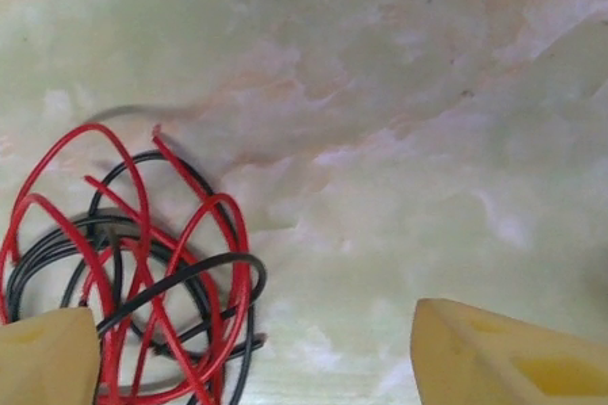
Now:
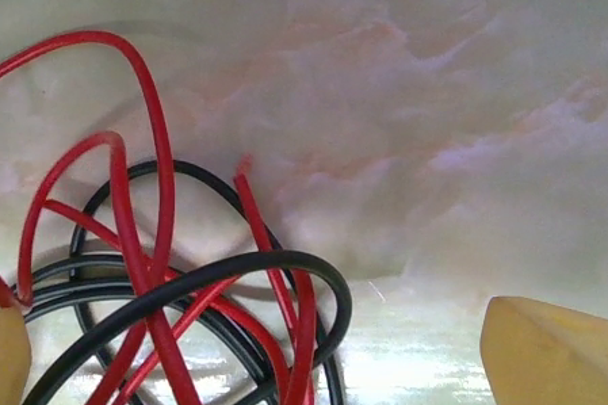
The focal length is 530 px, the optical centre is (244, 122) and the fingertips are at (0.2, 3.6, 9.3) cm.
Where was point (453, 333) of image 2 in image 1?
[324, 263]
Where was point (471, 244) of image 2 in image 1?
[336, 208]
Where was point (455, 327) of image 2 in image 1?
[325, 259]
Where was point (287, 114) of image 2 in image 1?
[234, 128]
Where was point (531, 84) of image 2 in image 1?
[370, 118]
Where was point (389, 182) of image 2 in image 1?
[290, 171]
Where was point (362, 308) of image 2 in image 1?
[270, 248]
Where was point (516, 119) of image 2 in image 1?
[362, 137]
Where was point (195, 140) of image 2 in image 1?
[177, 141]
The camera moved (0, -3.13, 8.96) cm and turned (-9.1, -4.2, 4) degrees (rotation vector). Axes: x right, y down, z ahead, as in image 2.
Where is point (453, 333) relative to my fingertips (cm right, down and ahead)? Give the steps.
Same point in image 1: (324, 263)
Lens distortion: small
With the camera's turn undone = (324, 263) rotated by (9.1, 4.2, -4) degrees = (368, 170)
Disparity in y = 170 - 333 = -163 px
Pixels from centre = 170 - 122 = 48 px
Depth = (focal length * move down - pixels from centre * move ahead) / disparity = (530 * (-3.13) - 48 * 8.96) / (-163) = (-1658.9 - 430.08) / (-163) = -2088.98 / (-163) = 12.8 cm
Right of the camera = (x - centre x) * depth / focal length = (453 - 244) * 12.8 / 530 = 5.0 cm
Down from the camera = (y - centre y) * depth / focal length = (333 - 122) * 12.8 / 530 = 5.1 cm
From the fingertips = (right, down, depth) - fingertips = (5.0, 5.1, 12.8) - (0.2, 3.6, 9.3) = (4.8, 1.5, 3.5) cm
If I closed now, would that point be between the fingertips? no
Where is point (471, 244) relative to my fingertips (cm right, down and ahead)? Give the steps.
Same point in image 1: (336, 208)
Lens distortion: small
With the camera's turn undone = (336, 208) rotated by (9.1, 4.2, -4) degrees = (378, 116)
Disparity in y = 116 - 244 = -128 px
Pixels from centre = 116 - 122 = -6 px
Depth = (focal length * move down - pixels from centre * move ahead) / disparity = (530 * (-3.13) - (-6) * 8.96) / (-128) = (-1658.9 - (-53.76)) / (-128) = -1605.14 / (-128) = 12.5 cm
Right of the camera = (x - centre x) * depth / focal length = (471 - 244) * 12.5 / 530 = 5.4 cm
Down from the camera = (y - centre y) * depth / focal length = (244 - 122) * 12.5 / 530 = 2.9 cm
From the fingertips = (right, down, depth) - fingertips = (5.4, 2.9, 12.5) - (0.2, 3.6, 9.3) = (5.2, -0.7, 3.2) cm
If I closed now, would that point be between the fingertips? no
